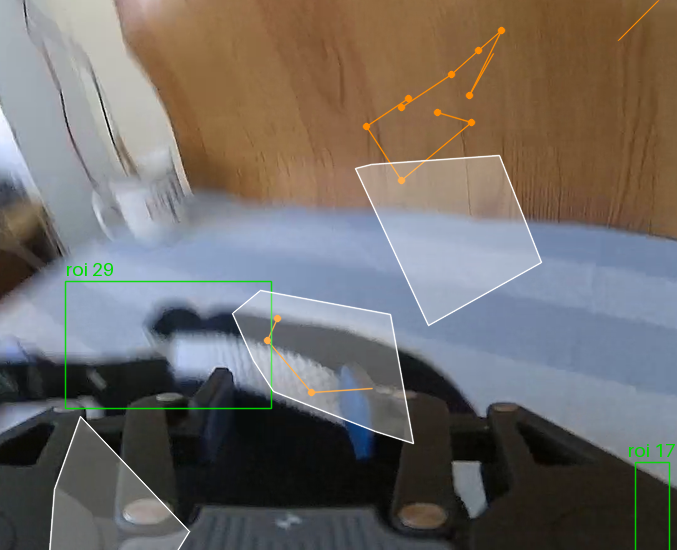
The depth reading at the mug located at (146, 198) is 45.7 centimeters.
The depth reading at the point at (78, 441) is 7.1 centimeters.
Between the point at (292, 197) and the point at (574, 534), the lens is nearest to the point at (574, 534).
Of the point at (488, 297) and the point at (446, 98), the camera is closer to the point at (488, 297).
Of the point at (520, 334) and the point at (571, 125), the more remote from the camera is the point at (571, 125).
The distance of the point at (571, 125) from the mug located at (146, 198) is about 40.9 centimeters.
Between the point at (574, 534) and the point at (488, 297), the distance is 24.1 centimeters.
